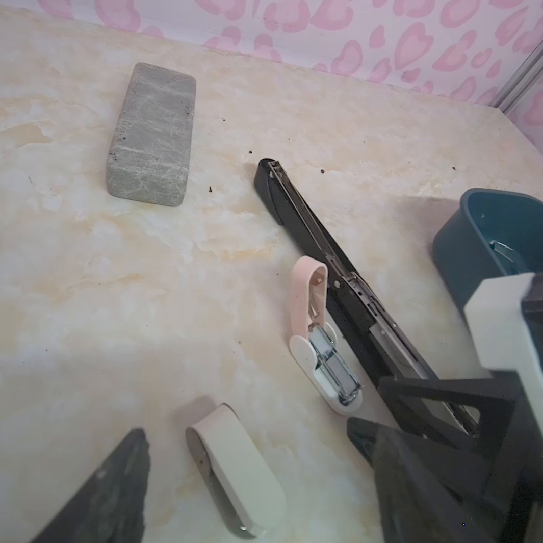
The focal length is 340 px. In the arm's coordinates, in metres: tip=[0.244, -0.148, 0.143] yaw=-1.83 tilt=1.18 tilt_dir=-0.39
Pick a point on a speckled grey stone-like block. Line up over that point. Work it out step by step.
Speckled grey stone-like block: pixel (153, 137)
Where the gripper would land: (181, 505)
Gap right in the image ~ -0.065 m
Gap up in the image ~ 0.248 m
Image right, in the arm's axes = (cos(yaw), sin(yaw)) = (cos(-1.83), sin(-1.83)) = (-0.256, -0.967)
Image up, in the arm's axes = (-sin(yaw), cos(yaw)) = (0.967, -0.256)
Move = gap right * image right + gap up * image up = -0.065 * (-0.256, -0.967) + 0.248 * (0.967, -0.256) = (0.256, -0.001) m
Target = tip + move = (0.244, -0.148) + (0.256, -0.001) = (0.500, -0.149) m
Length of the move = sqrt(0.256**2 + (-0.001)**2) = 0.256 m
Lined up before moving (within 0.02 m)? 0.256 >= 0.02, so no
